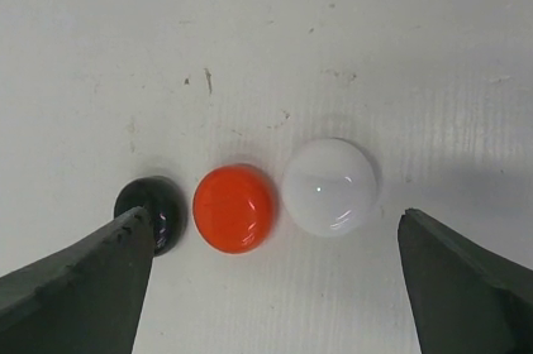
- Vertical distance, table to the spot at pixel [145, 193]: 1.7 cm
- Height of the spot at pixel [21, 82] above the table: 0.0 cm
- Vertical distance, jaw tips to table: 11.1 cm
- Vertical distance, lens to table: 24.3 cm
